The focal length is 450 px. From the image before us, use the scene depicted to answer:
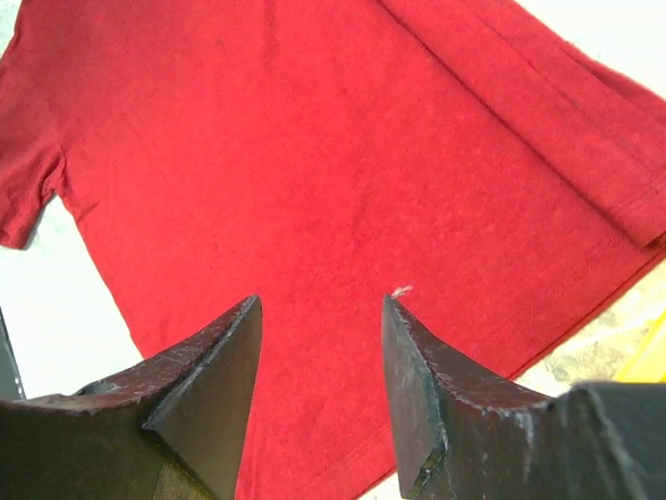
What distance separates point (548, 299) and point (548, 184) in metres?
0.068

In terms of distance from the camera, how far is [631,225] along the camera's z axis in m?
0.235

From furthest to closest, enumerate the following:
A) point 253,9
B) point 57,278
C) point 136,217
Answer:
point 57,278 → point 136,217 → point 253,9

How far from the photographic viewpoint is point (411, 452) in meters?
0.088

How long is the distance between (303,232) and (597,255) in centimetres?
19.1

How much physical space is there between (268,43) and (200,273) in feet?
0.642

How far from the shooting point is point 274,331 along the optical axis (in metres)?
0.333

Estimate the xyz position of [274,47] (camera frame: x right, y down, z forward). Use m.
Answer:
(-0.048, -0.164, 0.362)

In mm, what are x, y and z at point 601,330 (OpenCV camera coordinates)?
(151, 45, 247)

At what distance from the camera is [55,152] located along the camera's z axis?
0.460m

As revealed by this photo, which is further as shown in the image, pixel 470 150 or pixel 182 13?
pixel 182 13

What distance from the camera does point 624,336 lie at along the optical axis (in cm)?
24.2

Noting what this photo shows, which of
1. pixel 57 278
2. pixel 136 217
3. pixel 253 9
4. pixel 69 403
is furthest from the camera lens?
pixel 57 278

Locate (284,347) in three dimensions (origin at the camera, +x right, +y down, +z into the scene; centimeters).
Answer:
(-3.6, 7.1, 32.8)

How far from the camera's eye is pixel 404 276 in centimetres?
29.7

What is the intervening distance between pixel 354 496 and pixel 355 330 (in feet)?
0.358

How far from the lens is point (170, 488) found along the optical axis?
72mm

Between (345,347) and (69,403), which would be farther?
(345,347)

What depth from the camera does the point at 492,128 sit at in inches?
11.14

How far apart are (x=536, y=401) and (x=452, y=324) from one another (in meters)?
0.222

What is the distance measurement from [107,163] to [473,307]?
0.363m

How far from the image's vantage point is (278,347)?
1.084ft

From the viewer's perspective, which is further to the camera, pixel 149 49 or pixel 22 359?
pixel 22 359
